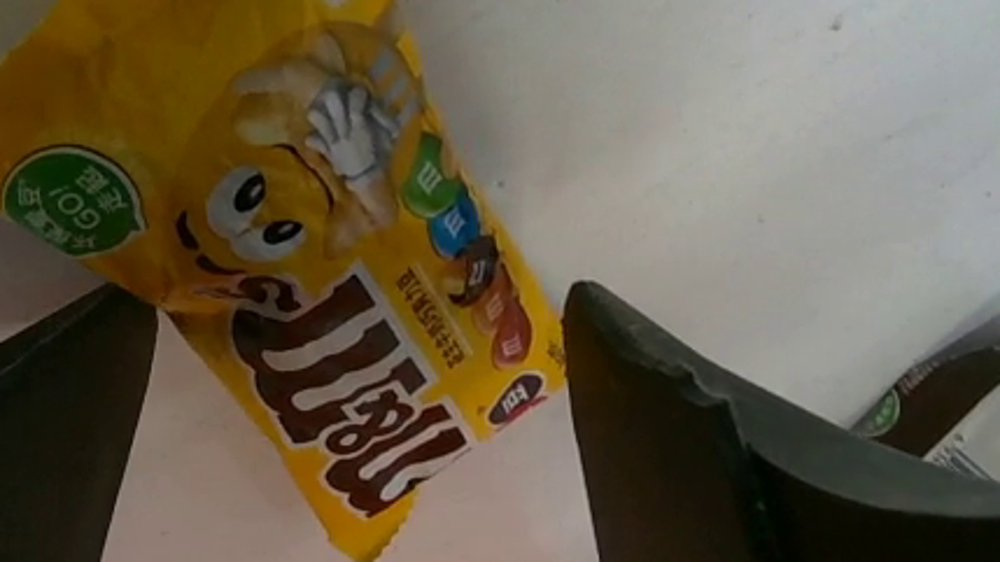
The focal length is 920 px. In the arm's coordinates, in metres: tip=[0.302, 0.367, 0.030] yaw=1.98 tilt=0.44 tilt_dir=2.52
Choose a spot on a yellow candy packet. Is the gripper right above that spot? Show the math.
Yellow candy packet: at (215, 124)
Going straight down, the gripper lands at: (355, 297)
Offset right in the picture: about -0.021 m
Offset up in the picture: about 0.045 m
Picture right, in the arm's axes = (cos(yaw), sin(yaw)) = (cos(1.98), sin(1.98)) = (-0.398, 0.917)
Picture up, in the arm's axes = (-sin(yaw), cos(yaw)) = (-0.917, -0.398)
Move = offset right * picture right + offset up * picture up = -0.021 * (-0.398, 0.917) + 0.045 * (-0.917, -0.398) = (-0.033, -0.037) m
Target = tip + move = (0.302, 0.367) + (-0.033, -0.037) = (0.269, 0.330) m
Distance to move = sqrt((-0.033)^2 + (-0.037)^2) = 0.050 m
Lined up (within 0.02 m)? 0.050 >= 0.02, so no
